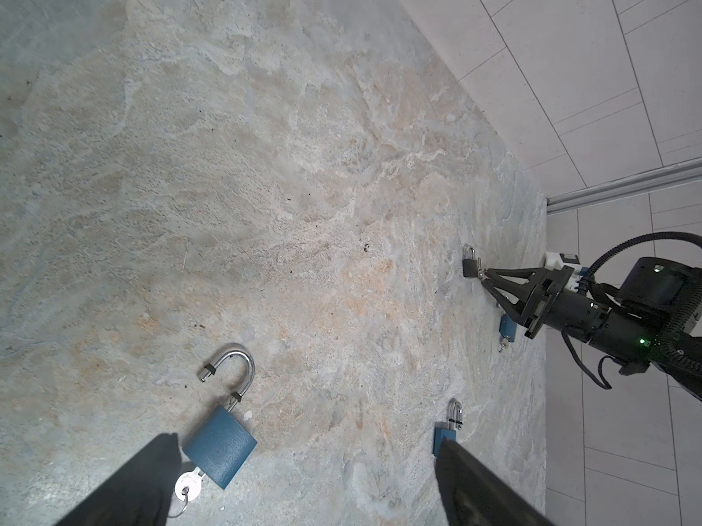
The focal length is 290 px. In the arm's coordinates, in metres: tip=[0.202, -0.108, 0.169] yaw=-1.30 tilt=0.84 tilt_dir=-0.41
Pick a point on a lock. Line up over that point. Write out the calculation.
Lock: at (456, 415)
Spot straight below the gripper: (180, 380)
Error right in the image ≈ 0.385 m
Error up in the image ≈ -0.084 m
Image right, in the arm's axes = (cos(yaw), sin(yaw)) = (cos(-1.30), sin(-1.30)) = (0.267, -0.964)
Image up, in the arm's axes = (-sin(yaw), cos(yaw)) = (0.964, 0.267)
Move = error right × image right + error up × image up = 0.385 × (0.267, -0.964) + (-0.084) × (0.964, 0.267) = (0.022, -0.394) m
Target = tip + move = (0.202, -0.108) + (0.022, -0.394) = (0.224, -0.502) m
Length of the move = √(0.022² + (-0.394)²) = 0.395 m
Lined up before moving (within 0.02 m)? 0.395 ≥ 0.02, so no
